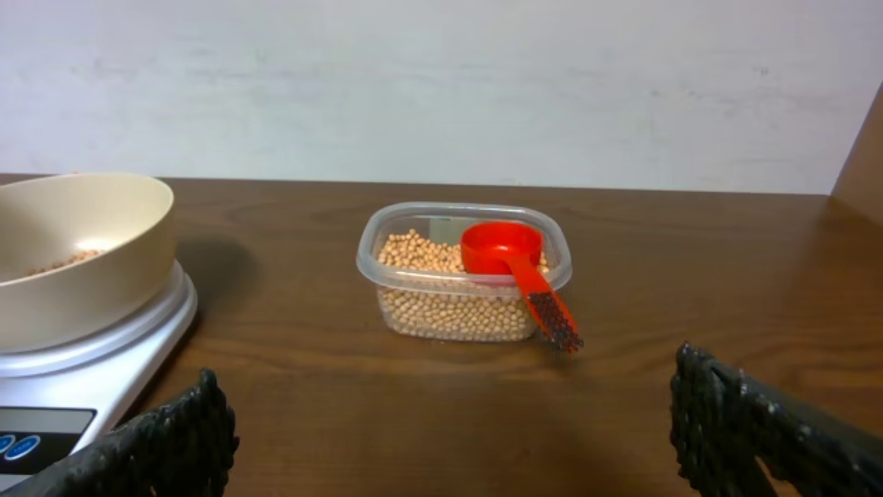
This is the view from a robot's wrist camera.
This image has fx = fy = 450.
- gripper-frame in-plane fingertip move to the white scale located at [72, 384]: 232 mm to the left, 125 mm down
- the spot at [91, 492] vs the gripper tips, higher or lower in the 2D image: lower
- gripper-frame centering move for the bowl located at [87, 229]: 295 mm to the left, 70 mm down
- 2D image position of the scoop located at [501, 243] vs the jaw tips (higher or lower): higher
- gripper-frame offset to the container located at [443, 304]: 3 mm to the right, 101 mm down, 206 mm forward
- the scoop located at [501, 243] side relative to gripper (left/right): right
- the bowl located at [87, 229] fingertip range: 405 mm
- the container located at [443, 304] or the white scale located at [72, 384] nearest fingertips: the container
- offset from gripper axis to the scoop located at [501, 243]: 52 mm to the right, 82 mm down
